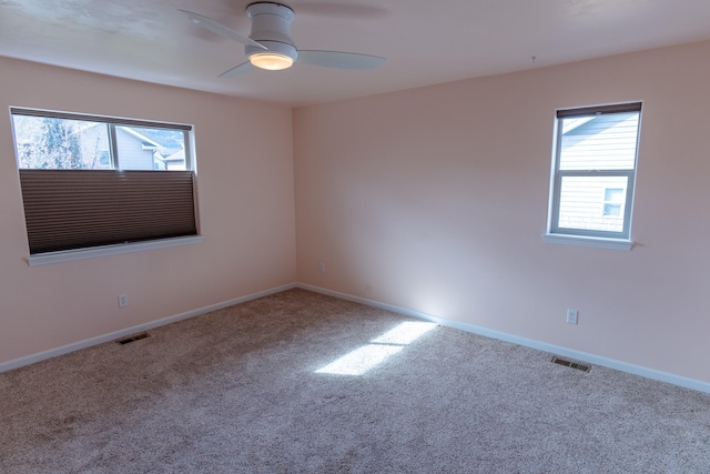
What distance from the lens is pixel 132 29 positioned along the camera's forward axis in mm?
2219

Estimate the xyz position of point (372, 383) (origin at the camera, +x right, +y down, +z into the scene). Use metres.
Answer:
(0.12, 1.06, 2.78)

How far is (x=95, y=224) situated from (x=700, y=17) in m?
4.50

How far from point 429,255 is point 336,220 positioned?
132 cm

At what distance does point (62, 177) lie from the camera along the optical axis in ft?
10.4

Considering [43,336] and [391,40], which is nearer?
[391,40]

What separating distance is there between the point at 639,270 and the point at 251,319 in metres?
3.47

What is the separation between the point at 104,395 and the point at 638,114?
13.9ft

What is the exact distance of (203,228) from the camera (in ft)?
13.6

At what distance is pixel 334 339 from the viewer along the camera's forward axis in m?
3.54

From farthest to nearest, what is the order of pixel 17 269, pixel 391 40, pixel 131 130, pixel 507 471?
pixel 131 130, pixel 17 269, pixel 391 40, pixel 507 471

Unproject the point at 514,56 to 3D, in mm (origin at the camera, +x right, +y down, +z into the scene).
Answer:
(1140, -1294, 2744)

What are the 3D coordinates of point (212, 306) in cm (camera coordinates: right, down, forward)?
(-160, 78, 429)

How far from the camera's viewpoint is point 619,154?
9.36 feet

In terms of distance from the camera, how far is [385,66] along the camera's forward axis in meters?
2.97

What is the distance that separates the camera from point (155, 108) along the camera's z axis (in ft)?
11.9

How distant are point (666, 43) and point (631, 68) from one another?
0.22m

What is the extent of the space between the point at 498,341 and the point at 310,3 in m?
3.03

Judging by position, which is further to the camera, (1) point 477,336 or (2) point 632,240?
(1) point 477,336

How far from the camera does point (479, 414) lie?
2.41m

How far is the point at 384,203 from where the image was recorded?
4.18 m

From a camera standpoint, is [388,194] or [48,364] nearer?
[48,364]

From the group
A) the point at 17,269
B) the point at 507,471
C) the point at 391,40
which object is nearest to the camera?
the point at 507,471
